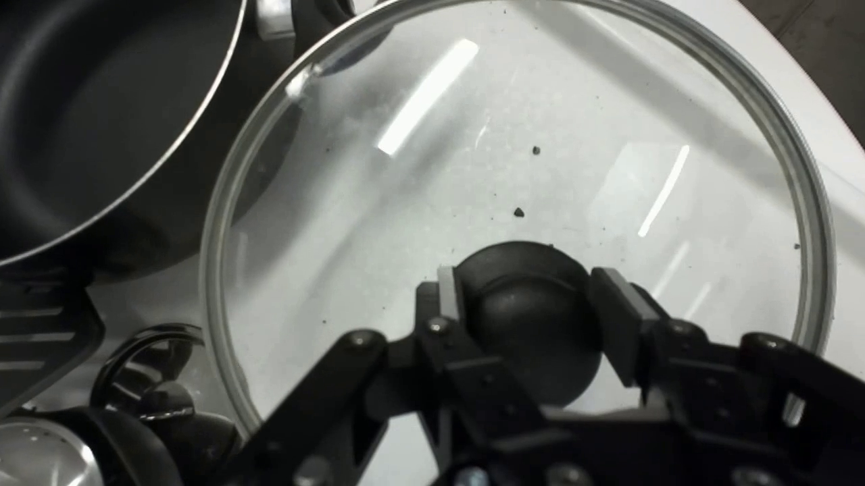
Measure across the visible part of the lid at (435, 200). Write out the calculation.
True size ≈ 23.1 cm
Edge pixels: (205, 234), (806, 147)
Size in the image = √((806 − 205)² + (234 − 147)²) = 607 px
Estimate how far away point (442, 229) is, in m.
0.287
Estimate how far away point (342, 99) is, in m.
0.309
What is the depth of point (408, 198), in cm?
29.3
